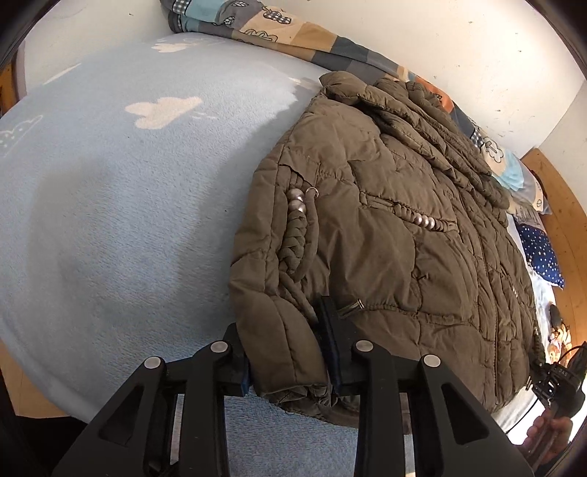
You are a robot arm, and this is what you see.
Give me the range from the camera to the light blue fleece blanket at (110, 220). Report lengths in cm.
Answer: About 11.5cm.
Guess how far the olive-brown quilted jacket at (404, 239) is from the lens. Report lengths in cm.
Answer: About 14.7cm.
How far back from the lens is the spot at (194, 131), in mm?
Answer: About 184mm.
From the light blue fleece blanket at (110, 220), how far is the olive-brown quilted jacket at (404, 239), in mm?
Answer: About 206mm.
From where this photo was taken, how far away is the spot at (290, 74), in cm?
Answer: About 37.8cm.
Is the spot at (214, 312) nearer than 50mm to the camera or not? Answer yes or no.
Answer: No.
